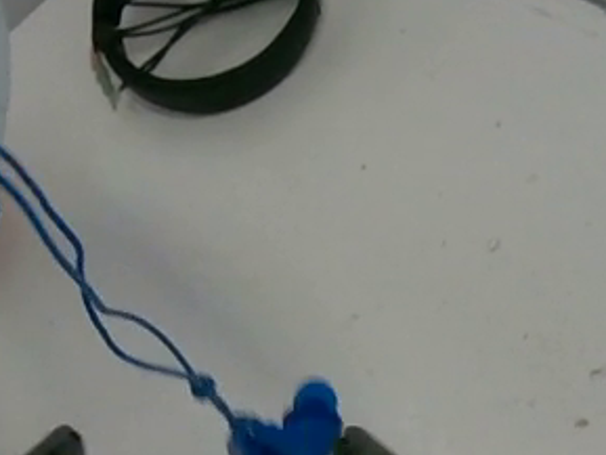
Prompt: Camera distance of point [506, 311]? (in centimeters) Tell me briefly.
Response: In this image, the depth of point [506, 311] is roughly 43 cm.

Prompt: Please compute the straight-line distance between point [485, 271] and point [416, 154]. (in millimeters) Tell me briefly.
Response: The straight-line distance between point [485, 271] and point [416, 154] is 93 mm.

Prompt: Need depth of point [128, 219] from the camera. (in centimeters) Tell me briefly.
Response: In this image, the depth of point [128, 219] is roughly 55 cm.

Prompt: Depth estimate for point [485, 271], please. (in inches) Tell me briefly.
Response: The distance from the camera to point [485, 271] is 18 in.

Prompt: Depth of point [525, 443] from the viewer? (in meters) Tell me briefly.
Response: From the lens, point [525, 443] is about 0.39 m away.

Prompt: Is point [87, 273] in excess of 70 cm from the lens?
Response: No

